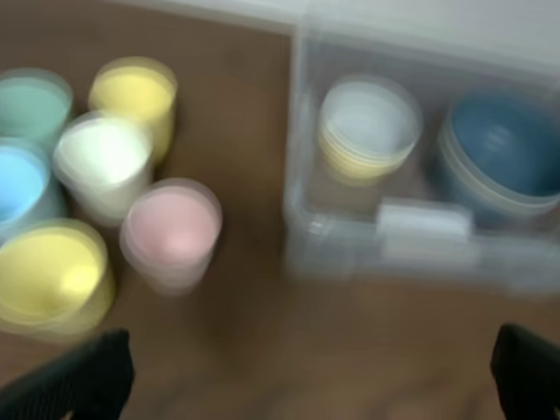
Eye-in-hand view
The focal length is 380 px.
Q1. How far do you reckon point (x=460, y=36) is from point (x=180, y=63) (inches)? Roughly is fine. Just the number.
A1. 18

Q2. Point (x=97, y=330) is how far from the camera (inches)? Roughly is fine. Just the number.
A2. 14

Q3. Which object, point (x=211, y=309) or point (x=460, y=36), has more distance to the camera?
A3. point (x=460, y=36)

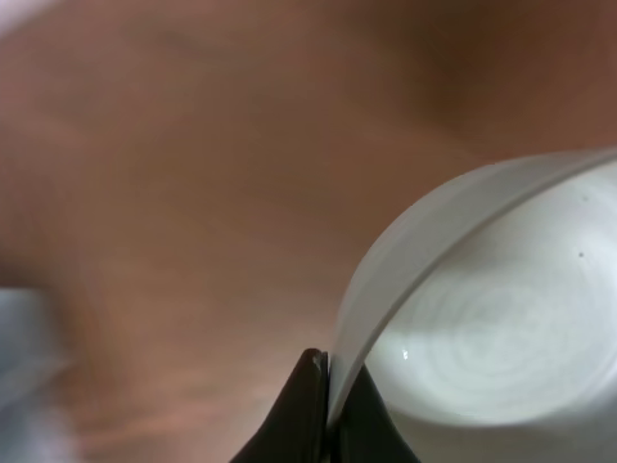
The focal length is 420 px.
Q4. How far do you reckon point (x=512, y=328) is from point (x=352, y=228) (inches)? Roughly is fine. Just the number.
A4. 6

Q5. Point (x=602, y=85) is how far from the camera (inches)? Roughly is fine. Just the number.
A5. 9

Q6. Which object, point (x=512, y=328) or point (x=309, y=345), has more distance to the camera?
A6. point (x=309, y=345)

